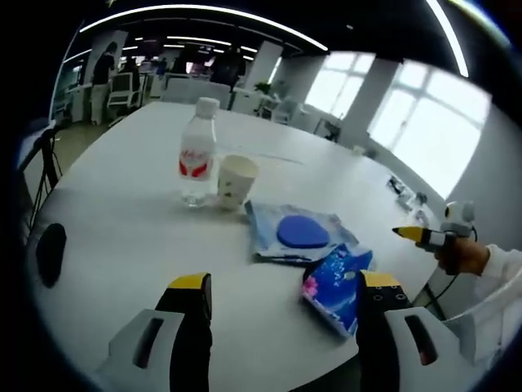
Would the paper cup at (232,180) be narrow enough to fit between fingers spread 2.6 cm apart?
nope
Relative to the paper cup at (232,180), where is the blue disc at (299,232) along the camera's left/right, up/down and forward/back axes? [cm] A rough figure will do.
right by 11 cm, down by 9 cm, forward by 5 cm
